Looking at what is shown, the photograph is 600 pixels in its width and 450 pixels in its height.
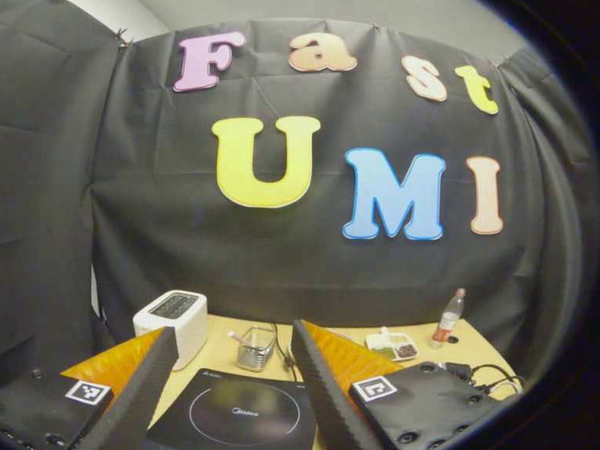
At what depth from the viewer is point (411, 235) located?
31.98 inches

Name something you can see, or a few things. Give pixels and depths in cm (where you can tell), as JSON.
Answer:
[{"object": "induction cooktop", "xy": [242, 424]}, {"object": "toaster", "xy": [172, 315], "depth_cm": 52.4}]

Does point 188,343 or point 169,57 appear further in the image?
point 169,57

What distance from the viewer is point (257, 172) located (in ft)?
2.590

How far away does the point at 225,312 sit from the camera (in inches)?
33.63

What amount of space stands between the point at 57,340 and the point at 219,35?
1571 millimetres

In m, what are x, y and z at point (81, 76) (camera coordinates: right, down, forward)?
(-0.771, -0.677, 0.503)

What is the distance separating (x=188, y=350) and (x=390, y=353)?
0.599 metres

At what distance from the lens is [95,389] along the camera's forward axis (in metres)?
0.049

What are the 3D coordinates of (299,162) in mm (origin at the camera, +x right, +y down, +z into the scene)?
(6, -226, 773)

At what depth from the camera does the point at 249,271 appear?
81.6 cm

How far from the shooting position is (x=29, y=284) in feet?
1.317

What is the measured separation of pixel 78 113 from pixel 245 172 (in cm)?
70.1

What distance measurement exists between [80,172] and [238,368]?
3.034ft

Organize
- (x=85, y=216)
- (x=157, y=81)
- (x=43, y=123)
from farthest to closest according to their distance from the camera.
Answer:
(x=157, y=81) > (x=85, y=216) > (x=43, y=123)

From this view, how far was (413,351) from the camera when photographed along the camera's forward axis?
2.102 ft

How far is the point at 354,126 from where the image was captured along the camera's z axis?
30.83 inches

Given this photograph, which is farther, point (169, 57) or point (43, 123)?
point (169, 57)
